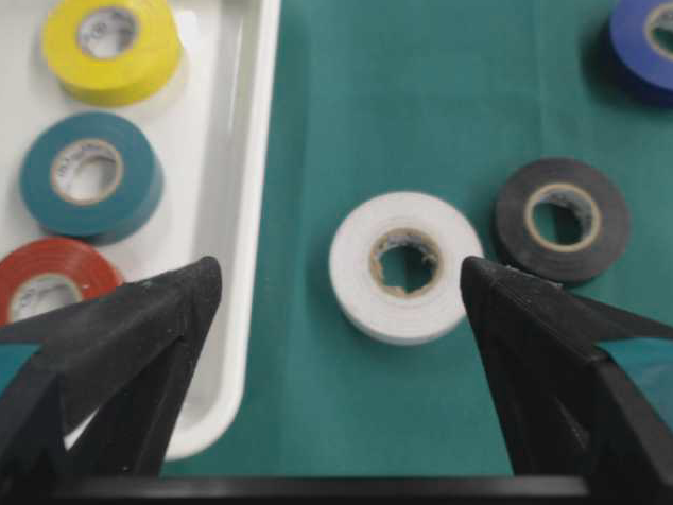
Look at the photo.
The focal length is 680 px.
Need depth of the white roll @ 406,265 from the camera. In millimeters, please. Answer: 351 mm
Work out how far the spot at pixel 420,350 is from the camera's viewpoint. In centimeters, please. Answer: 34 cm
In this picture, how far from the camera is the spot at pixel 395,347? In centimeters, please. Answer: 34 cm
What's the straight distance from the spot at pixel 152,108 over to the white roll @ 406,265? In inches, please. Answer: 7 in
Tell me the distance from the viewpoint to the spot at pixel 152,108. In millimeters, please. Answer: 382 mm
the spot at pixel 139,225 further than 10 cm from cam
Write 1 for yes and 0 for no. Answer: 1
